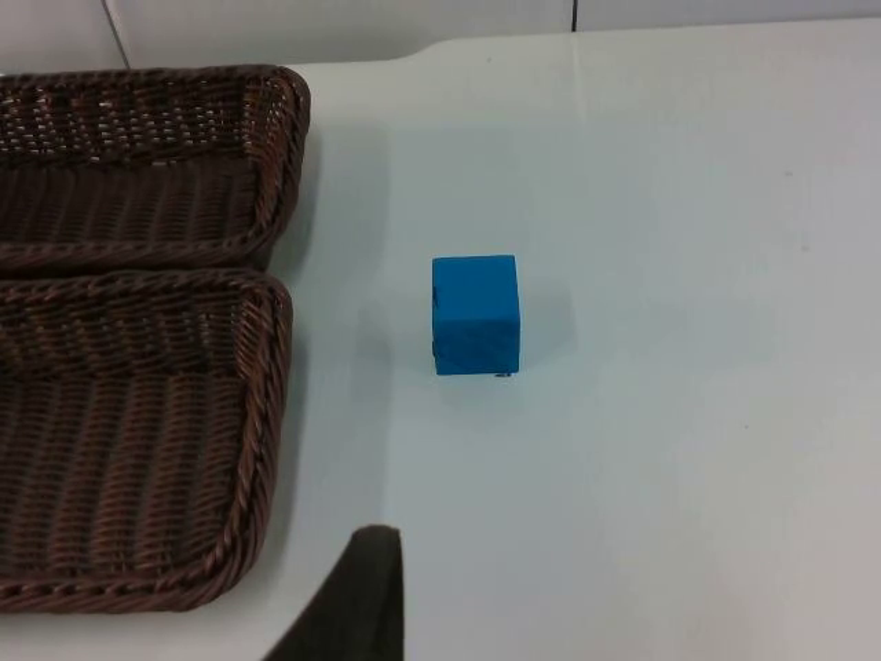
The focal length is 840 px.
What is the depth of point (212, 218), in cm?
56.7
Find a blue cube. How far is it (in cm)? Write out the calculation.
Position in the image: (474, 313)
Edges: (475, 256), (477, 373)
Size in pixels = √((477 − 475)² + (373 − 256)²) = 117 px
True size ≈ 6.7 cm
Depth = focal length × true size / size in pixels = 840 × 6.7 / 117 = 48.1 cm
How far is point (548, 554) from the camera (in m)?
0.411
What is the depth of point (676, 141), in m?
0.613
